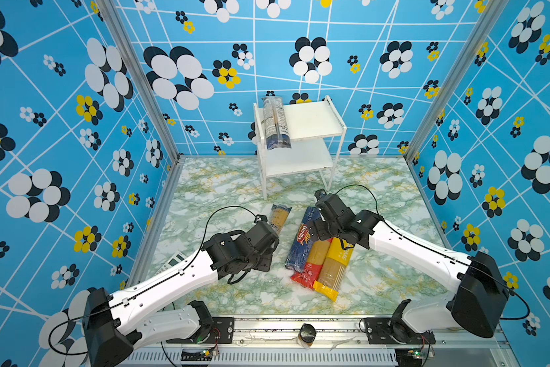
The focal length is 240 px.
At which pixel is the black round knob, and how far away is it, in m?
(306, 333), 0.658 m
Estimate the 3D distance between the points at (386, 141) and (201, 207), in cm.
92.6
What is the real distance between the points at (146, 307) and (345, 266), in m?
0.649
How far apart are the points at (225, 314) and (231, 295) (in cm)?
5.7
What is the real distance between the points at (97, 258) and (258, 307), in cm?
52.1
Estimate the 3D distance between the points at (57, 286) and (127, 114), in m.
0.579
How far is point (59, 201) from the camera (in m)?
0.617
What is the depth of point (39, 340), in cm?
57.6
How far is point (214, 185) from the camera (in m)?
1.118
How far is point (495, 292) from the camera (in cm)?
44.6
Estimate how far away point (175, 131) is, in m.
1.149
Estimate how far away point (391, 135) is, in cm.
117.5
